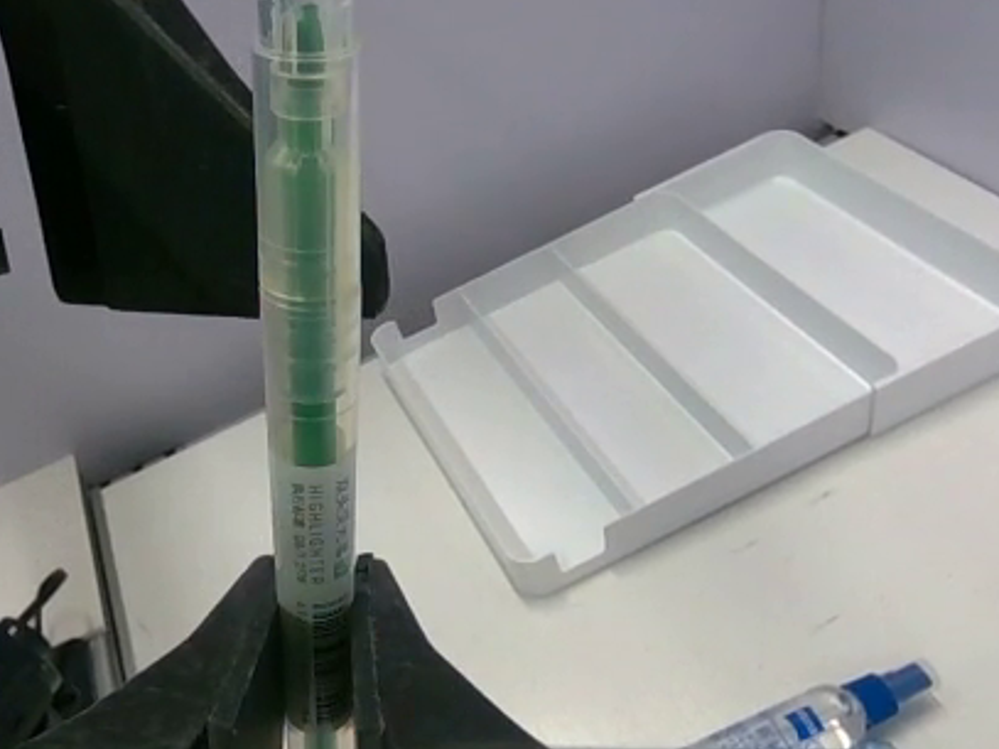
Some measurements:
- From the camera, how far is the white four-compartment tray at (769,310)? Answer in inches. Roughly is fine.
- The camera is 27 inches from the white four-compartment tray at (769,310).
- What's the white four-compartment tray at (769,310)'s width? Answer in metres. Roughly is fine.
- Approximately 0.38 metres.
